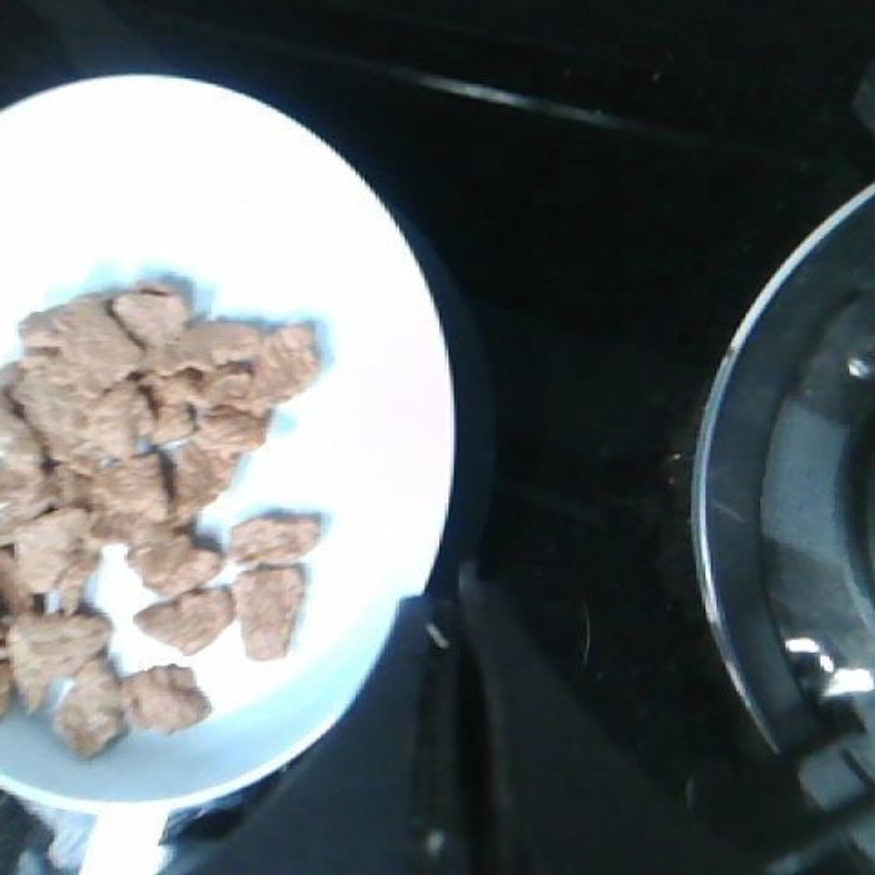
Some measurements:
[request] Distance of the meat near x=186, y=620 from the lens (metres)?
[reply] 0.236
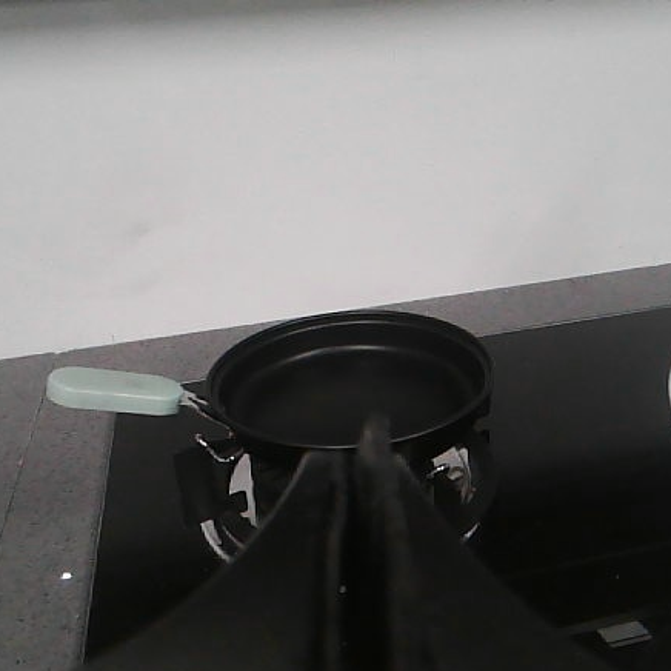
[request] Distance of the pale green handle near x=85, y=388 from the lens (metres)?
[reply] 0.370
